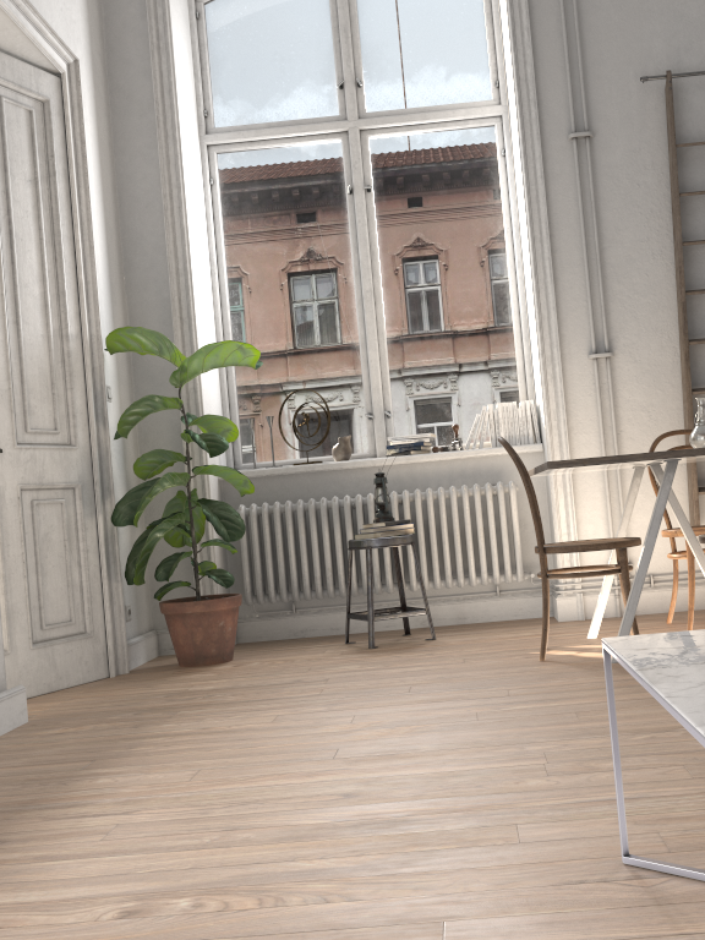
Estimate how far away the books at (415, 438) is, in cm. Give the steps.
Edge pixels: (387, 438), (436, 438)
Actual span: about 27.2 cm
Span in pixels = 436 - 387 = 49 px
Focal length: about 1090 px
Depth = focal length * actual span / span in pixels = 1090 * 27.2 / 49 = 605.1 cm
